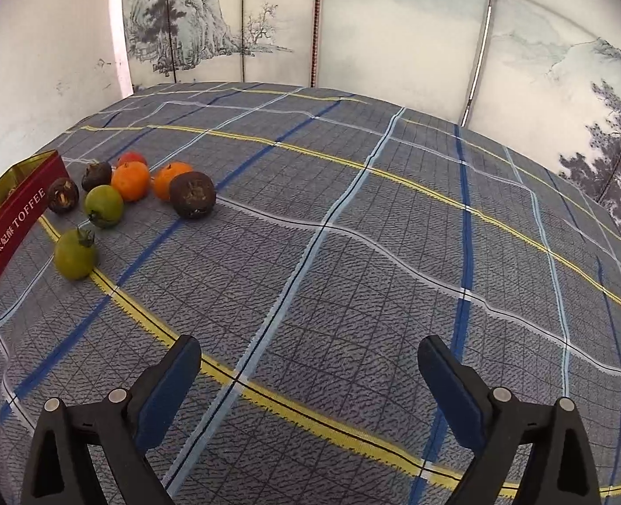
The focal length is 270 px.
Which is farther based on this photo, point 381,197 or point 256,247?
point 381,197

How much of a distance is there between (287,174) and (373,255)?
4.48 inches

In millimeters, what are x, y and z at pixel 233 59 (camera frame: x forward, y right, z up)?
(987, -354, 897)

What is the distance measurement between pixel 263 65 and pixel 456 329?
1143 millimetres

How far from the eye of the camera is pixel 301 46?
0.720 metres

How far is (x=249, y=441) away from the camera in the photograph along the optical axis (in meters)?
0.095

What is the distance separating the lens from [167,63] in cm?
109.2

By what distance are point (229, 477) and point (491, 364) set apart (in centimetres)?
14.9

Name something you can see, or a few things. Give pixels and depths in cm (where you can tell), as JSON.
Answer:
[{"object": "checked cloth", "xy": [355, 270], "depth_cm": 16.4}, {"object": "box", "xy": [7, 234]}, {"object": "painted screen", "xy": [398, 27]}]

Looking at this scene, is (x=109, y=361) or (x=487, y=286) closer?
(x=109, y=361)

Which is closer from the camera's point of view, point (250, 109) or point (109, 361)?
point (109, 361)

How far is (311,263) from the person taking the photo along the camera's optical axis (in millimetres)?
166

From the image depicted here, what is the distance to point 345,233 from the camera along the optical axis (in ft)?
0.611

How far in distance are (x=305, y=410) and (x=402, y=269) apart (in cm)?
10.5

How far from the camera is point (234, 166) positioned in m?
0.244

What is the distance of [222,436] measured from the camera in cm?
9.6

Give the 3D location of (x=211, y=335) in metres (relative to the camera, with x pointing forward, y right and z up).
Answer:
(0.130, -0.052, -0.043)

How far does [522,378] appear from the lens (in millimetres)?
112
